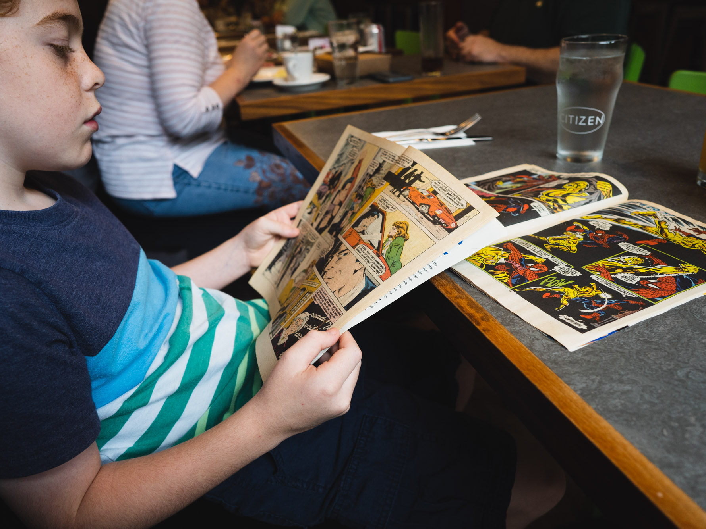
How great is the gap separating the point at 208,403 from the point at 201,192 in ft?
3.16

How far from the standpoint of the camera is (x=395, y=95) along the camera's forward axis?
4.90 ft

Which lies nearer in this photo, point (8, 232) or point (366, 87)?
point (8, 232)

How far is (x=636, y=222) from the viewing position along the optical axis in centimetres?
58

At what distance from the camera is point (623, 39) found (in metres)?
0.74

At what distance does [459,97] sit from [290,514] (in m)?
1.16

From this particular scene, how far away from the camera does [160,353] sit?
24.4 inches

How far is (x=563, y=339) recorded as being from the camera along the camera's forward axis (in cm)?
42

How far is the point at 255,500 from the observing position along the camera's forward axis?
0.56 m

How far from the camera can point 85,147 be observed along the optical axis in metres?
0.58

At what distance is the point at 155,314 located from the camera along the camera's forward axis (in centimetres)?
64

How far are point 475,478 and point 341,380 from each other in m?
0.22

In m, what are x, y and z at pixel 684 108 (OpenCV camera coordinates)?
(0.68, -0.32, 1.00)

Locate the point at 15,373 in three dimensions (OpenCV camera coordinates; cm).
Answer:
(-30, 10, 41)

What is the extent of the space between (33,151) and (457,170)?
59cm

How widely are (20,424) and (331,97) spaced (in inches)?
48.7

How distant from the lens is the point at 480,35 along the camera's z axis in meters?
2.00

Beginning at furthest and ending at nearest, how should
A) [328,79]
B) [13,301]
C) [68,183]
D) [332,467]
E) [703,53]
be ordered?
[703,53], [328,79], [68,183], [332,467], [13,301]

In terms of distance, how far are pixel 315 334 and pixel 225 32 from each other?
454 cm

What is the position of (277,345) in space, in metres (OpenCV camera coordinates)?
(-0.09, 0.10, 0.57)

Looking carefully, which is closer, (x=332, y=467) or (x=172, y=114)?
(x=332, y=467)

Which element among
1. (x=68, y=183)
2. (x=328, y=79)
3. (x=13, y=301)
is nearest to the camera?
(x=13, y=301)

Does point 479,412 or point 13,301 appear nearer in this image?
point 13,301
